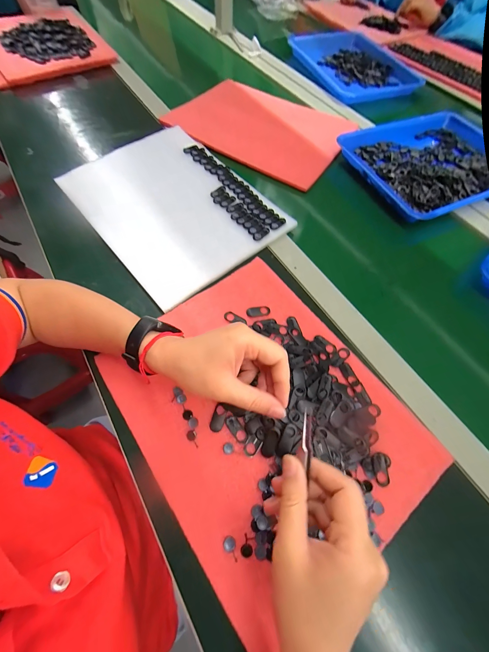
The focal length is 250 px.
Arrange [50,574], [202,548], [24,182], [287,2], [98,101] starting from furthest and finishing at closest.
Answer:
1. [287,2]
2. [98,101]
3. [24,182]
4. [202,548]
5. [50,574]

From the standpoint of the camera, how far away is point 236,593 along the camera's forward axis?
0.721ft

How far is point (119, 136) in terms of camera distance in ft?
1.71

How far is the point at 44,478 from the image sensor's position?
206 millimetres

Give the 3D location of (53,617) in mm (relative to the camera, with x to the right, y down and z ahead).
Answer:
(-125, 190, 164)

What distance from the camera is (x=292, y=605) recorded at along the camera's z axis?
0.15 m

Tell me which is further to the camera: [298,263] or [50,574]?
[298,263]

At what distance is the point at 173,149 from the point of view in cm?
47.8

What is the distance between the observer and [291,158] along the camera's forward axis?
58.2cm

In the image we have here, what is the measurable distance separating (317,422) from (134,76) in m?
0.92

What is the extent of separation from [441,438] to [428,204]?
0.39m

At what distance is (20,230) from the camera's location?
1.40m

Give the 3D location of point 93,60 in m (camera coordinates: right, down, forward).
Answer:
(-0.376, -0.659, 0.625)

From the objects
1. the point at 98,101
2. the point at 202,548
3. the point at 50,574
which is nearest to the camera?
the point at 50,574

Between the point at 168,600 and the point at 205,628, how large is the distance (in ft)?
0.37

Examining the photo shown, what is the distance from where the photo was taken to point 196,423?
27.8 cm

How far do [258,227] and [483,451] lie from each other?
0.40 m

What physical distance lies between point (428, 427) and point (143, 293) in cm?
39.3

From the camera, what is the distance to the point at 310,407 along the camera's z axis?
0.28 m

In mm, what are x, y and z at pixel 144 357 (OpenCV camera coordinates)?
(-90, 29, 228)

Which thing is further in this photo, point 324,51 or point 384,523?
point 324,51

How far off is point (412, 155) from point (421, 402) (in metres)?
0.51

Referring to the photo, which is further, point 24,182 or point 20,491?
point 24,182
